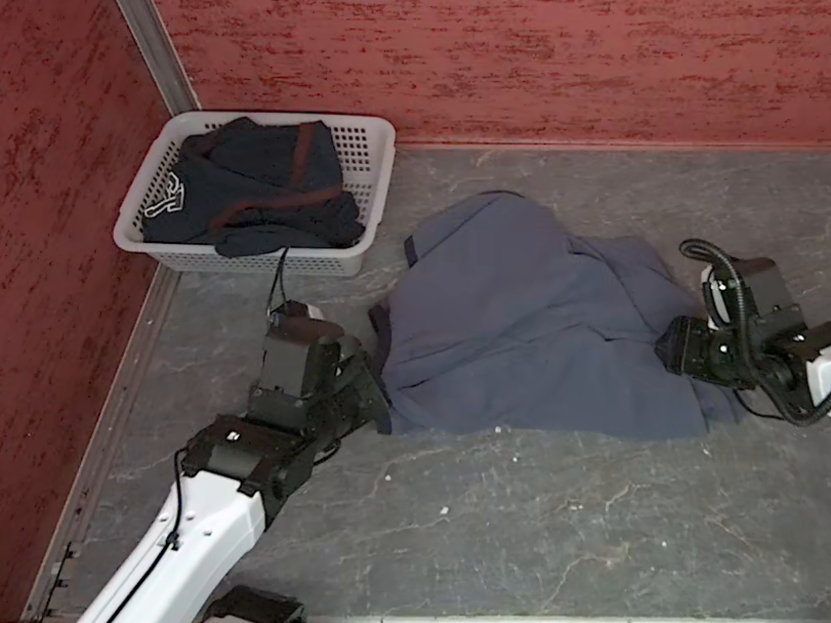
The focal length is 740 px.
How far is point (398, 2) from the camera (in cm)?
105.3
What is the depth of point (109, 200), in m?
1.00
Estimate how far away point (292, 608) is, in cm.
67.8
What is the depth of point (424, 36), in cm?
109.6
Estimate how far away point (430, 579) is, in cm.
81.4
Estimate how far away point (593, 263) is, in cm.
107.2
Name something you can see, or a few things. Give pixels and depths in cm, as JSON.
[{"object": "white plastic laundry basket", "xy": [365, 143], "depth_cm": 115.6}, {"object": "dark navy maroon-trimmed tank top", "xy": [245, 188], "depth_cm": 107.5}]
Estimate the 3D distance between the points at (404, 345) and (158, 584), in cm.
43.8
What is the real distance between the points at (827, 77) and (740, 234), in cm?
28.7
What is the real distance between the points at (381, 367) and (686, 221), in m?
0.54
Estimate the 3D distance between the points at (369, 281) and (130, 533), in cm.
41.5
